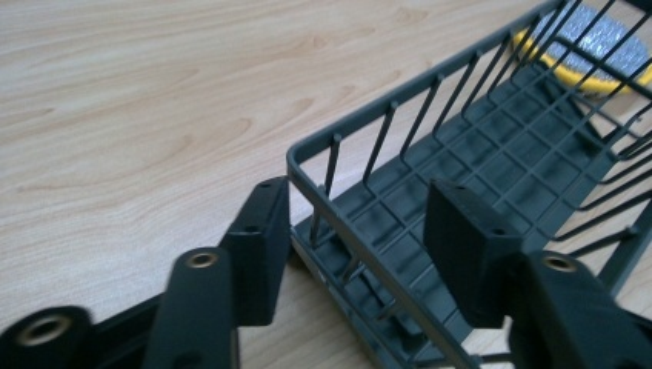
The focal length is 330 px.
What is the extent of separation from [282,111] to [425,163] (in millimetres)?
109

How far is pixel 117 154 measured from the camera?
21.2 cm

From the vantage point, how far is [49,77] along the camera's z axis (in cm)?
23.6

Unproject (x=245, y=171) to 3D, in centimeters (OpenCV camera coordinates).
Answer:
(-5.1, -0.8, 21.6)

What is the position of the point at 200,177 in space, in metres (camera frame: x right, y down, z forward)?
(-0.078, -0.004, 0.210)

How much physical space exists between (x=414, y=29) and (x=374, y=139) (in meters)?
0.143

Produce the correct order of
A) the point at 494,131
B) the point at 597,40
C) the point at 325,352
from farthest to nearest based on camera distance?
1. the point at 597,40
2. the point at 494,131
3. the point at 325,352

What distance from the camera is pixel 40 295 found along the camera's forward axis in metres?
0.166

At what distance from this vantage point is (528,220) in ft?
0.684

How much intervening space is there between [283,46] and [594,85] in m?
0.266

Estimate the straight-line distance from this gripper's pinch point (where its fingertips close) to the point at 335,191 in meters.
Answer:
0.106

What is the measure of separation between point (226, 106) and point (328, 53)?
0.102 meters

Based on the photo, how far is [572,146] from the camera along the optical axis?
0.832 feet

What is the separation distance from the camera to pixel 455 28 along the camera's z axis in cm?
32.5

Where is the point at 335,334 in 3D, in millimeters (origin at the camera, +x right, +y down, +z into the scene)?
(6, 79, 174)

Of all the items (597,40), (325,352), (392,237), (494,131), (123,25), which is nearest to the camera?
(325,352)

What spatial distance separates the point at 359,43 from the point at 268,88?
9.8cm

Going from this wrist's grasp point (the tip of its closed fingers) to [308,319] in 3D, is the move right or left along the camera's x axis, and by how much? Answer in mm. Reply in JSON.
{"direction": "left", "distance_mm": 19}

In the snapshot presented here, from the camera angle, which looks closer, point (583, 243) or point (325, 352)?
point (325, 352)

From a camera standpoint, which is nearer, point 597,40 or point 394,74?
point 394,74

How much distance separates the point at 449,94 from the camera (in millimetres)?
276

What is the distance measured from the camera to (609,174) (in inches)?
10.03

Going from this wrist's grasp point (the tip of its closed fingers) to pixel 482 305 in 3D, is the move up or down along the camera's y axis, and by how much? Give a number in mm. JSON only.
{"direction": "down", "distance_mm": 21}

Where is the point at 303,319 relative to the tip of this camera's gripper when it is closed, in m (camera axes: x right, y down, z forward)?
(-0.022, 0.065, 0.063)

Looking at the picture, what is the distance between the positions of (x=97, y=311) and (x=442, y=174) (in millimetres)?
216

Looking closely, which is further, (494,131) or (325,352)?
(494,131)

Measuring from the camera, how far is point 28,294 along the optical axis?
0.545 feet
